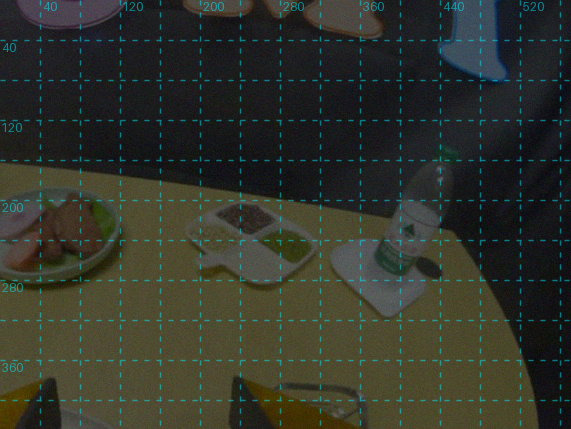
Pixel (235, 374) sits 31.2 cm from the camera.
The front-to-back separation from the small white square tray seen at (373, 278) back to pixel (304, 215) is 12.6 cm.
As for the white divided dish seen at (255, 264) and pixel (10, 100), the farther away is pixel (10, 100).
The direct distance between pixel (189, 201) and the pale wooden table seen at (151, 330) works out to 30.4 cm.
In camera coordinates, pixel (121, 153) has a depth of 64.5 cm.
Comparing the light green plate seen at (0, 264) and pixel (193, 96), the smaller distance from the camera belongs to the light green plate seen at (0, 264).
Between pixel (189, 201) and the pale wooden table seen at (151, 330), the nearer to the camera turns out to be the pale wooden table seen at (151, 330).
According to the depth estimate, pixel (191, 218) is 53.5 cm from the camera.
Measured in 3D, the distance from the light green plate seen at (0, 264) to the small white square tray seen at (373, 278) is 49.1 cm.
